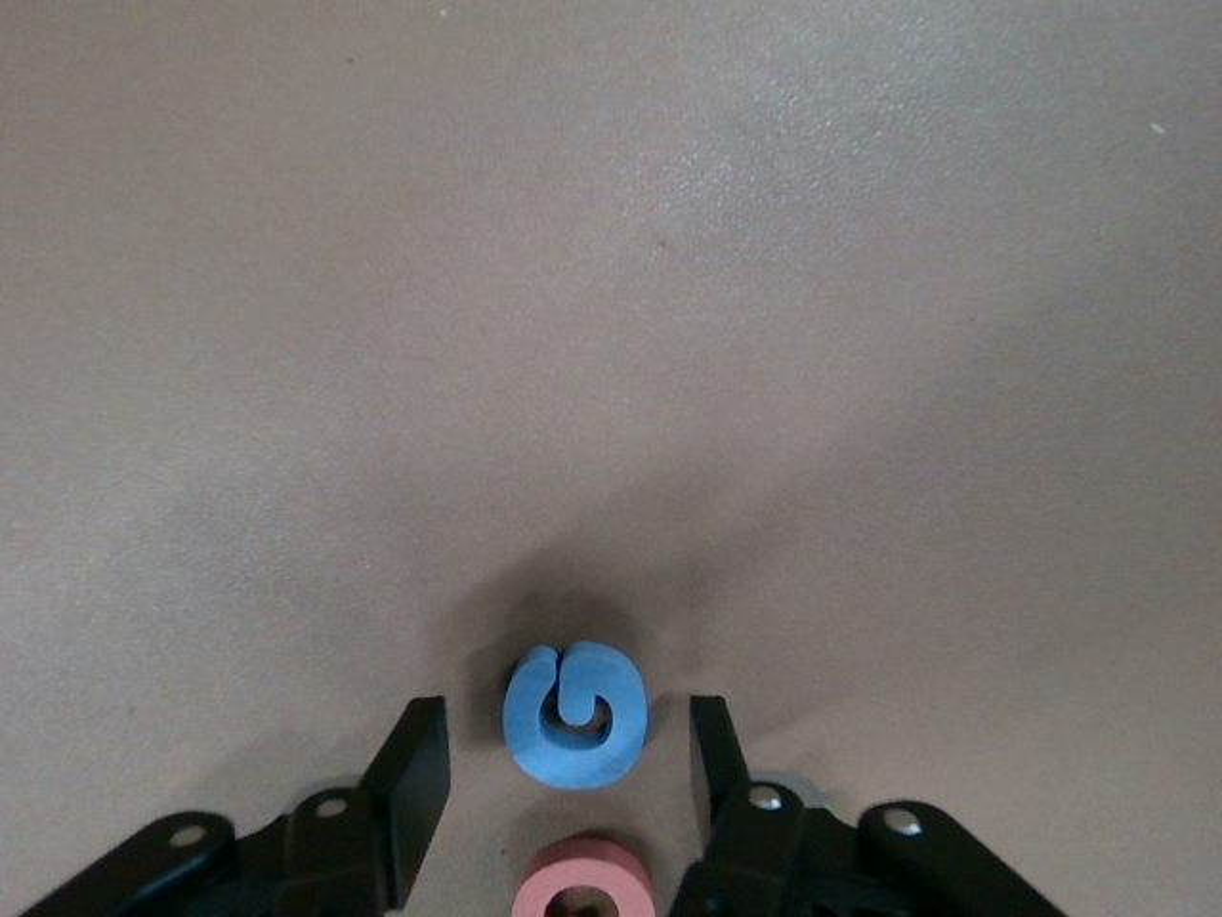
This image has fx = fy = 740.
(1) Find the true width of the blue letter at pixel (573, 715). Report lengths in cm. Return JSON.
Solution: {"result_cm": 3.2}
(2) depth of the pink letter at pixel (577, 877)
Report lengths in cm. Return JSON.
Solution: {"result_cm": 16.3}
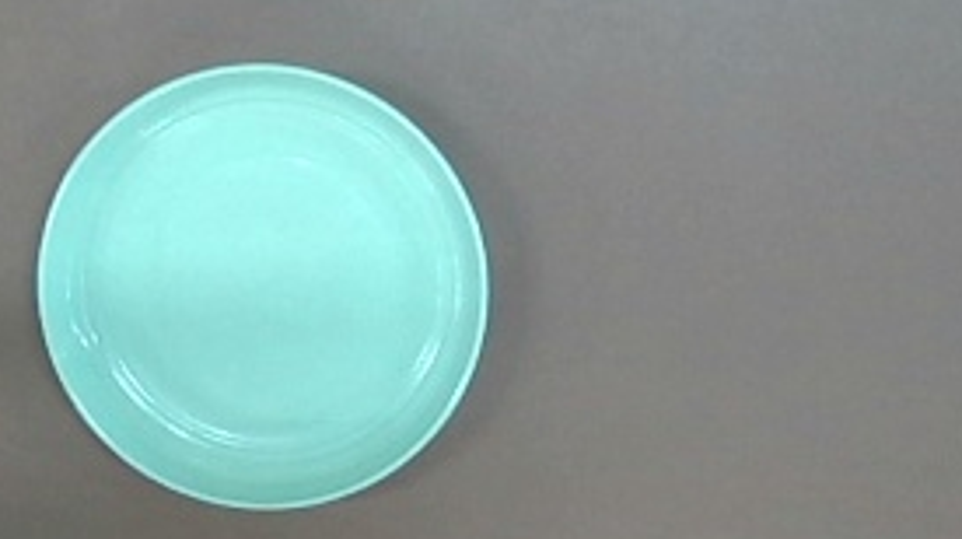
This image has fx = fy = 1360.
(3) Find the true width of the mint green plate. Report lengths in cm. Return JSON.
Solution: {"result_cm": 19.9}
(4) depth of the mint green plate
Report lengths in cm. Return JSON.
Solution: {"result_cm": 61.8}
